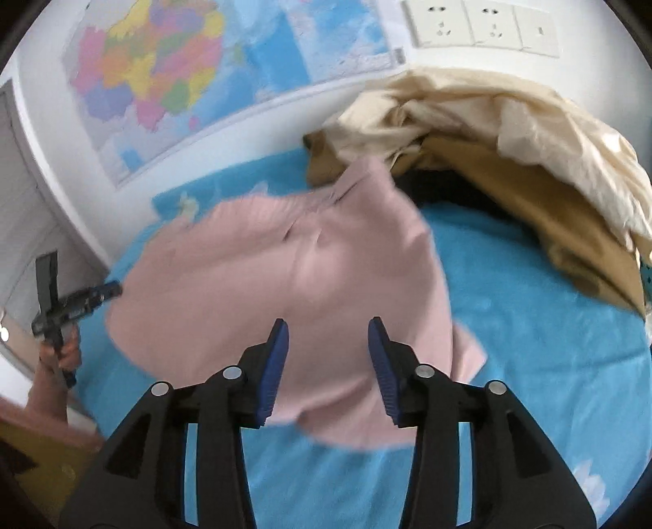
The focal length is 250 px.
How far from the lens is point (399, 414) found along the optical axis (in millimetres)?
63

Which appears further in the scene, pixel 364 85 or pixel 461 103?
pixel 364 85

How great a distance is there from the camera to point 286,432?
0.541ft

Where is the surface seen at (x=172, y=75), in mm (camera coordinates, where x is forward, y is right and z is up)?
(337, -312, 390)

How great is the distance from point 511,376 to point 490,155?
19.8cm

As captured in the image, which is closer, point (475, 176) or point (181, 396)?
point (181, 396)

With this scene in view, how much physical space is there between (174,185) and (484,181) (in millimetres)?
713

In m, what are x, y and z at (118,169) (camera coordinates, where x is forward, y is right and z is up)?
(0.558, -0.651, 0.303)

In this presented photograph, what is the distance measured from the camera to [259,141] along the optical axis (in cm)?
46.7

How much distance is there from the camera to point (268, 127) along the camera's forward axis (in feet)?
1.443

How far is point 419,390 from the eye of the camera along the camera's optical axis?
0.227 ft

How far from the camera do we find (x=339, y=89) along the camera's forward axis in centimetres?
35.6

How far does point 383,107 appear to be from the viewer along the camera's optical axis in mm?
250

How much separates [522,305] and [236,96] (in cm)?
54.7

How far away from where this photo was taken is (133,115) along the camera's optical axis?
0.411 meters

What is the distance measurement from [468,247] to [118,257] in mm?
1532

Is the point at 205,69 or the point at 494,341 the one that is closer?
the point at 494,341

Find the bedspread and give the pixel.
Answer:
(549,346)
